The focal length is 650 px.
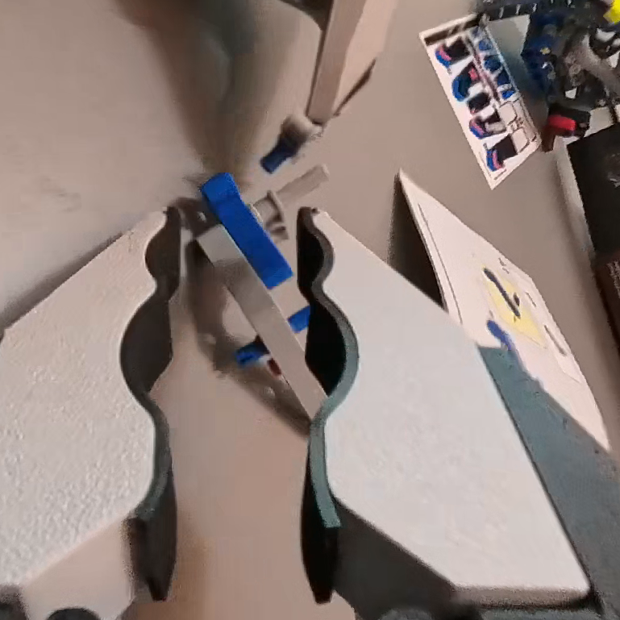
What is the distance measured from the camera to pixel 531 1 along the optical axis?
0.34 meters

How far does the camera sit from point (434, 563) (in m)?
0.07

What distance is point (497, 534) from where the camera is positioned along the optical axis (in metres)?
0.07

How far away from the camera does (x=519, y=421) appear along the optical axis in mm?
86

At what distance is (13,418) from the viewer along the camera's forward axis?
0.08 meters

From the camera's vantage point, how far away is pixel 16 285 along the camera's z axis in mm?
131

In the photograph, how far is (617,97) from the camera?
376mm

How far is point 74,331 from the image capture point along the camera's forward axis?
9.2 cm
